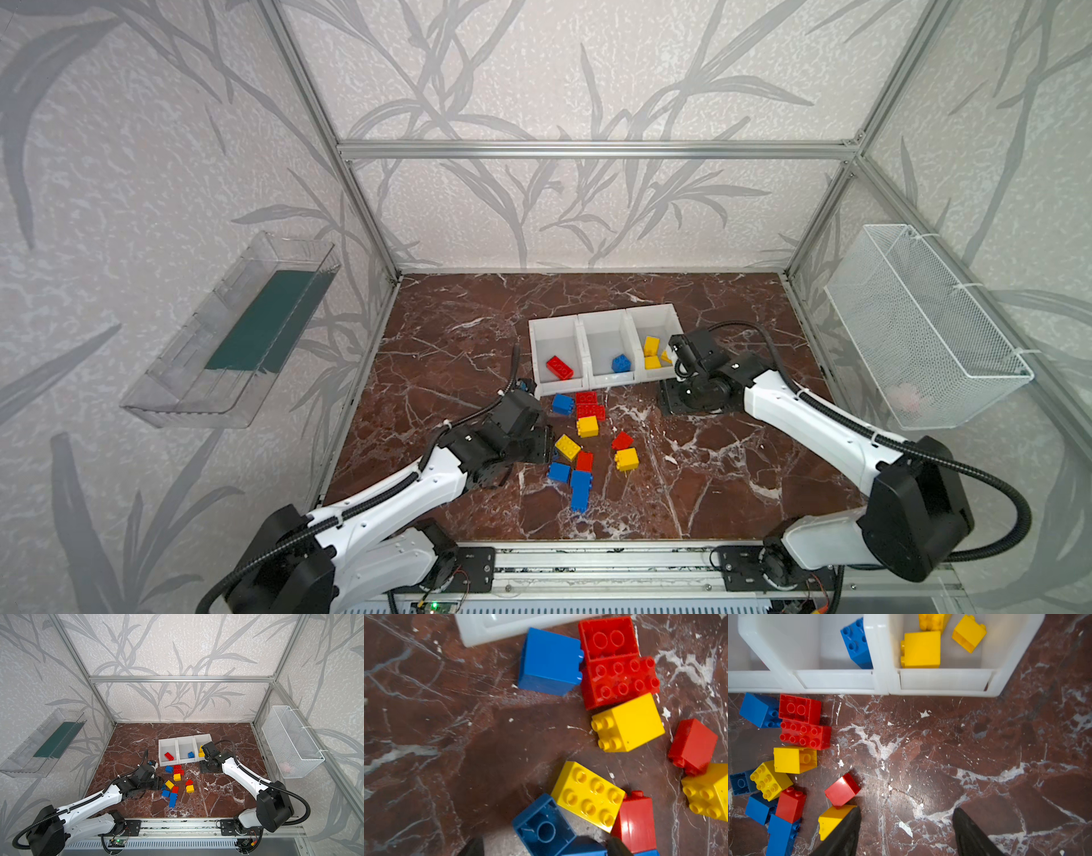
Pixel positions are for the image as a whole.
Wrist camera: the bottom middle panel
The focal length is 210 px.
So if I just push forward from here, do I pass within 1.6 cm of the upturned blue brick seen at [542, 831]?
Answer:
No.
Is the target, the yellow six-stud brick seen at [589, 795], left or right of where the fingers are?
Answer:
Right.
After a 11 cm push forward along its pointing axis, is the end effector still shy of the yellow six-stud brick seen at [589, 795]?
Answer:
No.
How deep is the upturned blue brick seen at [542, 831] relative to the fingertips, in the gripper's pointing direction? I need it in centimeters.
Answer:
4.2 cm.
